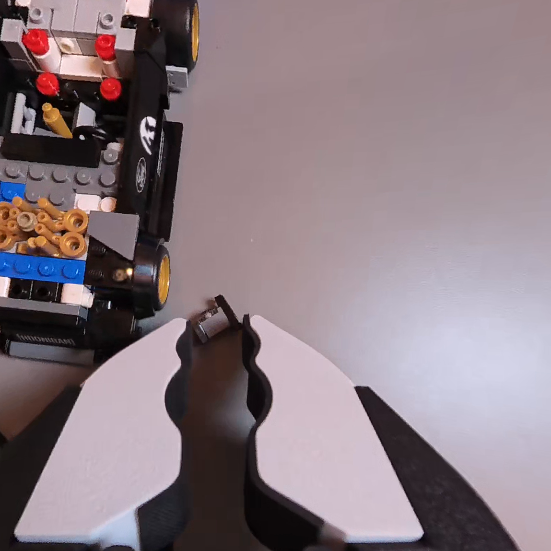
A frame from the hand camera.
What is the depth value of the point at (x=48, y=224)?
11.8 centimeters

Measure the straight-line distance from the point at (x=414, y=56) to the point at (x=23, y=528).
20.9 centimeters

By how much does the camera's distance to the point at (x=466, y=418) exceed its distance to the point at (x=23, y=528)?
9.9 centimeters

